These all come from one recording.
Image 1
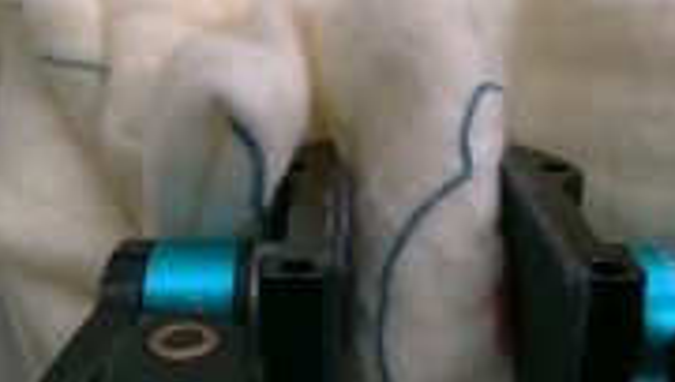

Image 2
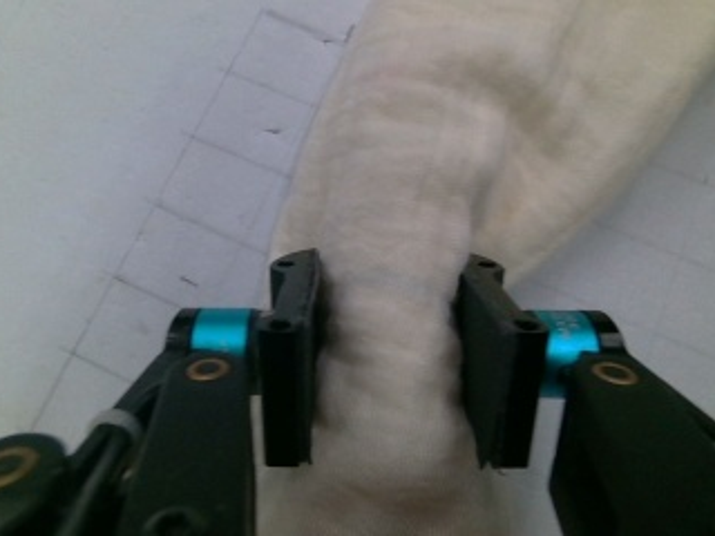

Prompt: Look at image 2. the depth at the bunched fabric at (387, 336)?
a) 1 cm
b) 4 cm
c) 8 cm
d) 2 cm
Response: c)

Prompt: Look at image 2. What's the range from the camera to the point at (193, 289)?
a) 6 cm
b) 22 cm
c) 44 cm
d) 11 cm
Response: d)

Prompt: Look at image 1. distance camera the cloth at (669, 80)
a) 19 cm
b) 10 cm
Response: b)

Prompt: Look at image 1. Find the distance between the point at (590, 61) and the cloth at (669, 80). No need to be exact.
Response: 1 cm

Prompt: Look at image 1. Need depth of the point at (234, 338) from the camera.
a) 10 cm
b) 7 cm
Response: b)

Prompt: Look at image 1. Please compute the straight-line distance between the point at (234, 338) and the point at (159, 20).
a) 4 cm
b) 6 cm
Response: a)

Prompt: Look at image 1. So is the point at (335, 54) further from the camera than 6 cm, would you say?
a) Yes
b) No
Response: a)

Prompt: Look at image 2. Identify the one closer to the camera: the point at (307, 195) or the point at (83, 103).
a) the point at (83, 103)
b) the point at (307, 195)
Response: b)

